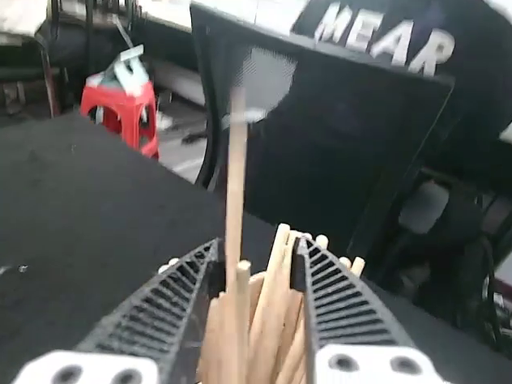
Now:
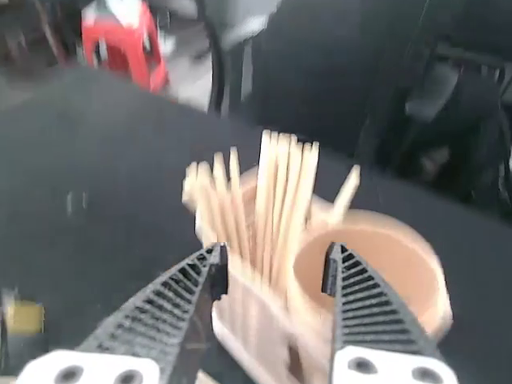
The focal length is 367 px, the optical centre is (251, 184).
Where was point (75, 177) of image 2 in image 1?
[17, 236]
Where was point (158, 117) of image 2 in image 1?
[137, 185]
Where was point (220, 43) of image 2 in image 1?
[219, 125]
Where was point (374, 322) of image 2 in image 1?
on the gripper
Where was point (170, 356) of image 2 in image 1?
on the gripper
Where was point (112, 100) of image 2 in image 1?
[90, 157]
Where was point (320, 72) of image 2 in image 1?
[318, 172]
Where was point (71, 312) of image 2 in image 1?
out of view
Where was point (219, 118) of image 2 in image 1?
[206, 199]
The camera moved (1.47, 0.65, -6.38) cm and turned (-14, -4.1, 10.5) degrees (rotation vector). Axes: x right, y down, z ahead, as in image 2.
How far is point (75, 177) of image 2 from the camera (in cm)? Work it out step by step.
Same point in image 1: (17, 236)
Lens distortion: small
Without the rotation = (17, 236) rotated by (14, 4.1, -10.5) degrees = (60, 183)
Shift in x = 60 - 75 = -15 px
Pixels from centre = 60 - 251 = -191 px
Depth = (focal length * move right - pixels from centre * move ahead) / shift = (367 * 1.47 - (-191) * (-6.38)) / (-15) = (539.49 - 1218.58) / (-15) = -679.09 / (-15) = 45.3 cm
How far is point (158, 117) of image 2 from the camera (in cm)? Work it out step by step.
Same point in image 1: (137, 185)
Lens distortion: small
Without the rotation = (137, 185) rotated by (14, 4.1, -10.5) degrees = (157, 114)
Shift in y = 114 - 117 = -3 px, too small to triangulate
Depth ≈ 53.2 cm
